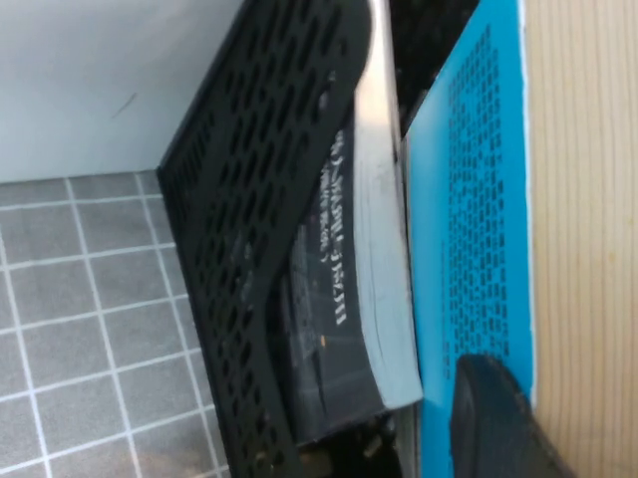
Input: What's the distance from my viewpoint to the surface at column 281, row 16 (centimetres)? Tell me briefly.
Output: 30.1cm, roughly.
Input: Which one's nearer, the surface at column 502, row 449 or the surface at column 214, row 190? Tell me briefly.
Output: The surface at column 502, row 449 sits closer.
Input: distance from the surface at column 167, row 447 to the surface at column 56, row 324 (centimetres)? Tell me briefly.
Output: Roughly 11.1cm.
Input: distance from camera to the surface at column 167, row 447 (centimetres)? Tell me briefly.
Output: Maybe 40.4cm.
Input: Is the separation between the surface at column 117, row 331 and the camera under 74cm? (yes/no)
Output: yes
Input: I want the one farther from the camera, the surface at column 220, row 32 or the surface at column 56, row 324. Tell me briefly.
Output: The surface at column 56, row 324 is further away.
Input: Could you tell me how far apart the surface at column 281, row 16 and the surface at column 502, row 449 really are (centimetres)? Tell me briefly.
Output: About 26.8cm, straight-line.
